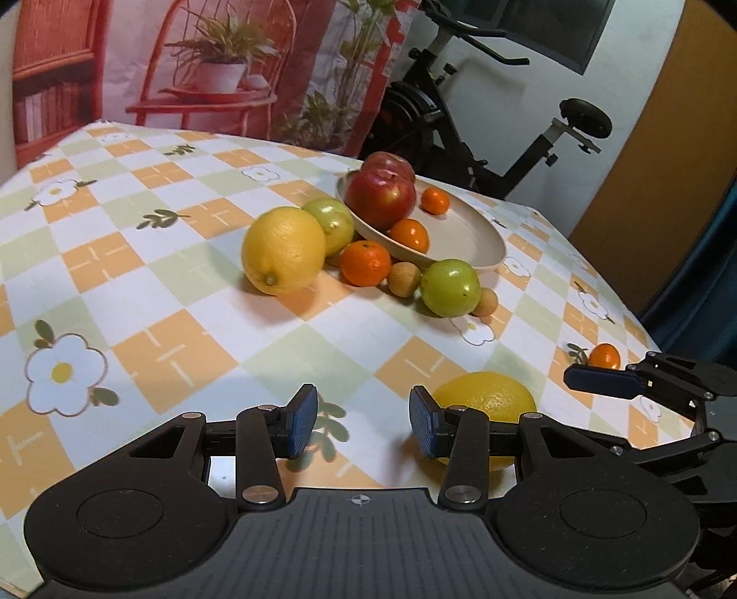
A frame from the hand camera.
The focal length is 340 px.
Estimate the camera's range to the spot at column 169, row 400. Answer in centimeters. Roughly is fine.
15 centimeters from the camera.
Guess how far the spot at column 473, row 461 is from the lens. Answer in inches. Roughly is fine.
I'd say 3 inches.
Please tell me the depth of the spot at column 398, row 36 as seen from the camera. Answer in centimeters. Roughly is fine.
96 centimeters.
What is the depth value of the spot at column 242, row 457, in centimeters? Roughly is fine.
Roughly 7 centimeters from the viewpoint.
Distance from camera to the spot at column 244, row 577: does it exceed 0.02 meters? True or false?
True.
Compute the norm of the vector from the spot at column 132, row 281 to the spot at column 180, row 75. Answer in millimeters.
Around 704 millimeters, point to point.
